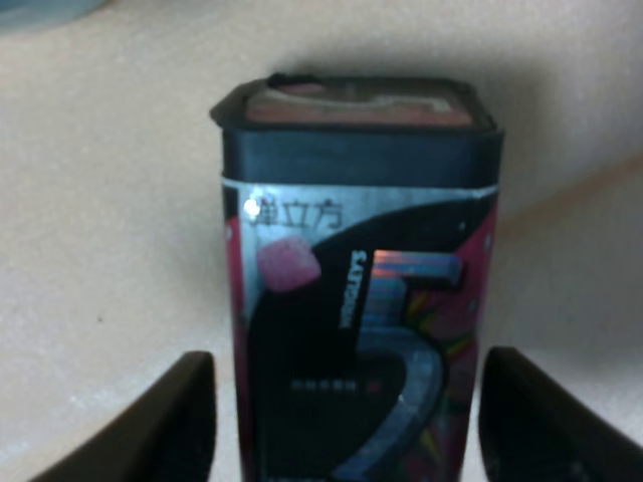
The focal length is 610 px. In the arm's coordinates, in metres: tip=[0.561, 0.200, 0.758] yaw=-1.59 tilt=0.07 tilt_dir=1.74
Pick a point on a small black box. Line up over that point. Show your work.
Small black box: at (357, 302)
Where the gripper would land: (343, 393)
Offset right in the picture: about 0.003 m
Offset up in the picture: about 0.029 m
Picture right, in the arm's axes = (cos(yaw), sin(yaw)) = (cos(-1.59), sin(-1.59)) = (-0.019, -1.000)
Picture up, in the arm's axes = (-sin(yaw), cos(yaw)) = (1.000, -0.019)
Move = offset right * picture right + offset up * picture up = 0.003 * (-0.019, -1.000) + 0.029 * (1.000, -0.019) = (0.029, -0.004) m
Goal = tip + move = (0.561, 0.200) + (0.029, -0.004) = (0.590, 0.196) m
Length of the move = sqrt(0.029^2 + (-0.004)^2) = 0.029 m
Lined up before the move (within 0.02 m)? 0.029 >= 0.02, so no
